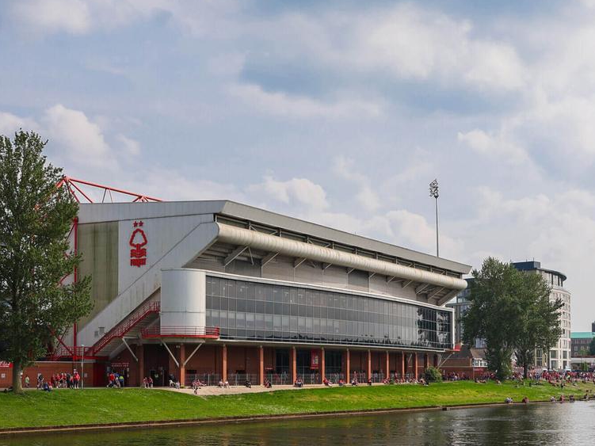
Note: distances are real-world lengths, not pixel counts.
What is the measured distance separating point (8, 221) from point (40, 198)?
11.4 ft

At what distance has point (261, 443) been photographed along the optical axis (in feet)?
194

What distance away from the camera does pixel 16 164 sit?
78.3m

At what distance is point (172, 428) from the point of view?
236ft

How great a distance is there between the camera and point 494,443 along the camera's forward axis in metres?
60.9

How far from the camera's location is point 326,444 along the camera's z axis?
59.1 m

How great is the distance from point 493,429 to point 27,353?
41.6 m

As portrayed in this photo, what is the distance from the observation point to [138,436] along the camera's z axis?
207 feet

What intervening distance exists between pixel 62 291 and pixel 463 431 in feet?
122

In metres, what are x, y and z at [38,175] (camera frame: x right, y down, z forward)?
(-23.52, -4.29, 78.53)

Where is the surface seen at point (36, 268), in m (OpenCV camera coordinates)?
(-23.30, 4.06, 76.89)

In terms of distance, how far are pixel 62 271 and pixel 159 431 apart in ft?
59.7

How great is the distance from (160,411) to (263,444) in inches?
877

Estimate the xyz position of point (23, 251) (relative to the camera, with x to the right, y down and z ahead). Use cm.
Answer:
(-2399, 253, 7556)

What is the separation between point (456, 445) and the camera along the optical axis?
58669 millimetres

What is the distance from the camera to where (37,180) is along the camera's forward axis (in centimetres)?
7839

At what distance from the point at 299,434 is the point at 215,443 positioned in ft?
33.2

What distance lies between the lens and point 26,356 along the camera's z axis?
7609cm
